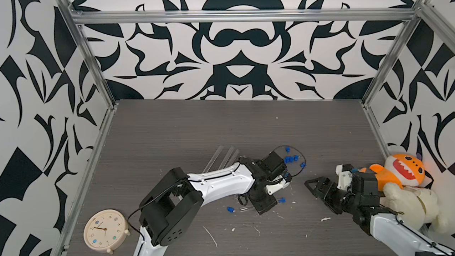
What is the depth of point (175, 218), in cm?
49.9
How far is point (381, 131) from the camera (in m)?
1.206
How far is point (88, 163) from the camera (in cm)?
109.2
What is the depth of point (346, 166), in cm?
85.8
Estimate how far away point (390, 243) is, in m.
0.571
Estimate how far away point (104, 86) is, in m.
1.188
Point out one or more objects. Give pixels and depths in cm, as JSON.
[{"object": "beige round alarm clock", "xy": [106, 230], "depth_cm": 83.9}]
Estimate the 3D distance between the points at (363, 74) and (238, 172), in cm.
87.5
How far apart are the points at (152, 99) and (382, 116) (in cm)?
104.0
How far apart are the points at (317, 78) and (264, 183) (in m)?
0.718
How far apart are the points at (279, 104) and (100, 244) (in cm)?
90.5
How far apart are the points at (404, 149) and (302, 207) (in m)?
0.478
